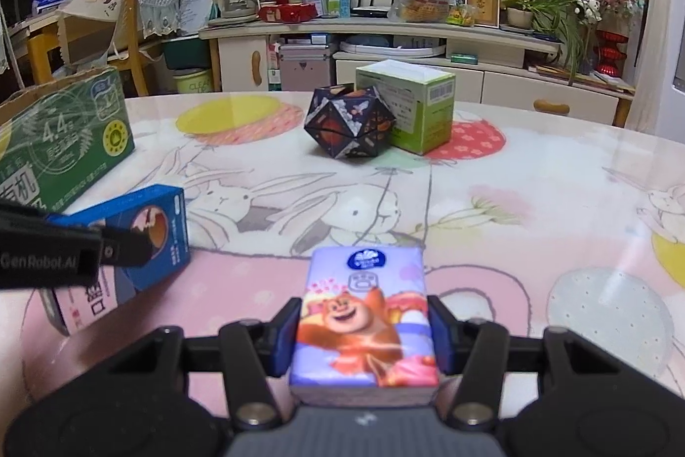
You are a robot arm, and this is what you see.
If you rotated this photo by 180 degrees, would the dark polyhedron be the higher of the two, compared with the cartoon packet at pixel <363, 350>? no
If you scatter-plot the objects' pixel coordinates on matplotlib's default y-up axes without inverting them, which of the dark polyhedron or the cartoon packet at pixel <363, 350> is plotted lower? the dark polyhedron
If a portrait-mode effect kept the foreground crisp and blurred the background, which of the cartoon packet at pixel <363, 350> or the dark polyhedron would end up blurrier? the dark polyhedron
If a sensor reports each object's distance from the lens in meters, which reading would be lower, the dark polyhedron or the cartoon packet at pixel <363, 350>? the cartoon packet
